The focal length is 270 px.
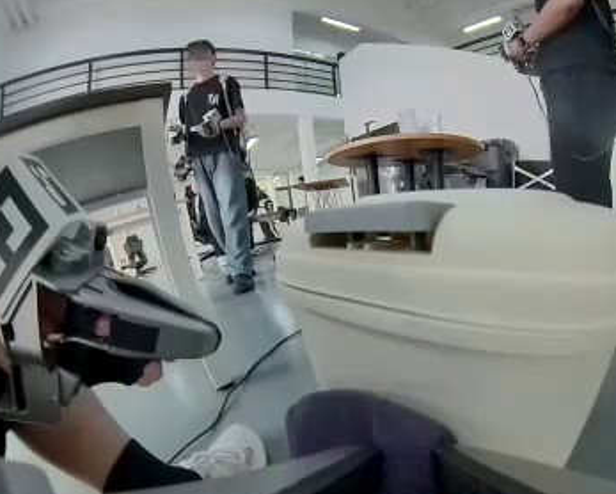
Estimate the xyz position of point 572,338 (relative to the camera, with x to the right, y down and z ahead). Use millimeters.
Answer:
(73, 23, 47)

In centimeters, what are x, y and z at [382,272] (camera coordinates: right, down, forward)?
(2.6, 0.9, 9.2)

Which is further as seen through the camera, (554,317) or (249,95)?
(249,95)

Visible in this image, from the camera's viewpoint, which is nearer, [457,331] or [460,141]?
[457,331]

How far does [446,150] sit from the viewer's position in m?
1.444

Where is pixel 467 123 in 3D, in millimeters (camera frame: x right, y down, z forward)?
(1988, -1792, 3150)

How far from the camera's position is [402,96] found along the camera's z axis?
4.035 metres

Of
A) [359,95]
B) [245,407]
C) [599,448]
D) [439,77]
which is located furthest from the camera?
[359,95]

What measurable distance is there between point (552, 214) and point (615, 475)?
1.695 feet

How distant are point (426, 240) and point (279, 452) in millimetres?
539

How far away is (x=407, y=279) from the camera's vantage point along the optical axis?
8.4 cm

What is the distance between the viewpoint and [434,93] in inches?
139.43

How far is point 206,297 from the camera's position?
6.120 ft

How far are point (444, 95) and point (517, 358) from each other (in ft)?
14.421

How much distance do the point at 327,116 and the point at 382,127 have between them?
1729 mm

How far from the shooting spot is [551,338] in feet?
0.167

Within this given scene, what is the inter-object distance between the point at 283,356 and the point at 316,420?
76.4 centimetres

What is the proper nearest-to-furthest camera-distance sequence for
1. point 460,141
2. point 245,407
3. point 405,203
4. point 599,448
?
1. point 405,203
2. point 599,448
3. point 245,407
4. point 460,141

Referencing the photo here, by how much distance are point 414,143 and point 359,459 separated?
4.810 feet

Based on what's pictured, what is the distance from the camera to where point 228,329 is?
117.4 centimetres

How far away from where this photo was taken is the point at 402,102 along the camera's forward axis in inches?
159.50

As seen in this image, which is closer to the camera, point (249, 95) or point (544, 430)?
point (544, 430)

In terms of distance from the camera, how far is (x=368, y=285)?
9.8 cm
